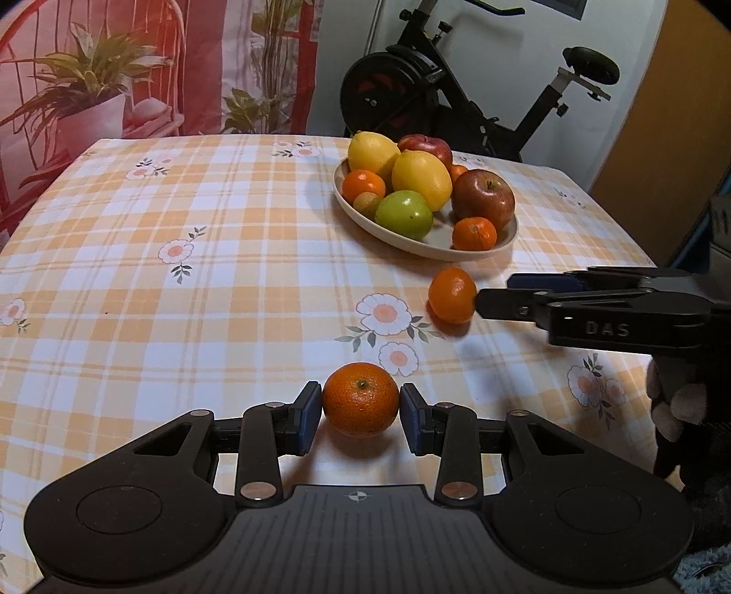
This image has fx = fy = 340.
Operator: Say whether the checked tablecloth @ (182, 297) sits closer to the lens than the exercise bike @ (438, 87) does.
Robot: yes
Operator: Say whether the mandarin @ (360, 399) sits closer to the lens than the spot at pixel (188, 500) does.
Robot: no
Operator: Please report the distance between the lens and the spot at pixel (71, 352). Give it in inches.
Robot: 6.8 in
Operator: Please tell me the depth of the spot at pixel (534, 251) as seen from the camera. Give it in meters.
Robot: 0.337 m
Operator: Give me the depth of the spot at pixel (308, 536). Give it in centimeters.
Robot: 4.9 cm
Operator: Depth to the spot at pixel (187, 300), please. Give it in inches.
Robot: 8.7 in
